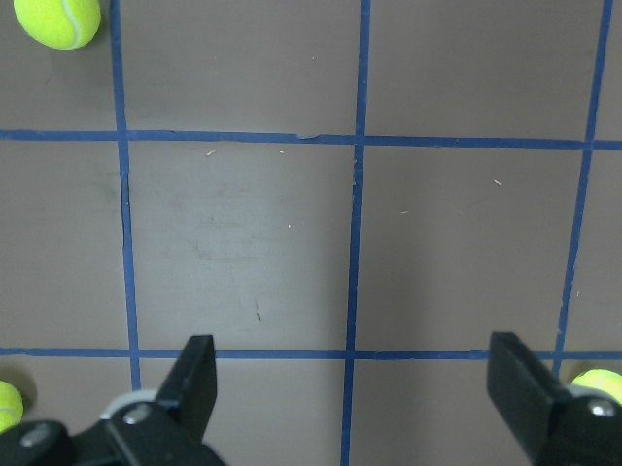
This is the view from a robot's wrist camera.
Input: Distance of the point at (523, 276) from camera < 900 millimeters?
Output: Yep
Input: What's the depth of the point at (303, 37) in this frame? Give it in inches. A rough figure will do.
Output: I'd estimate 17 inches.
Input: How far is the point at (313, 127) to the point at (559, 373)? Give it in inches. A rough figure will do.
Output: Roughly 16 inches in a straight line.
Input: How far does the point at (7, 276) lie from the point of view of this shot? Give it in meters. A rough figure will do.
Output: That's 0.48 meters.
